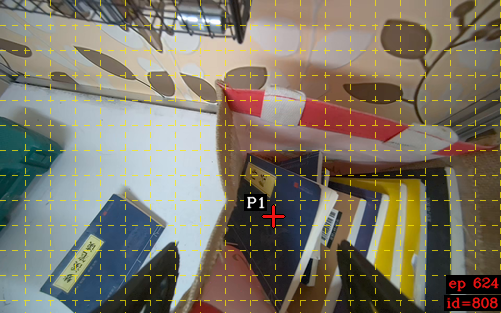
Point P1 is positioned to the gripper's right.
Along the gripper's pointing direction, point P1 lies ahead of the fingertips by 0.124m.
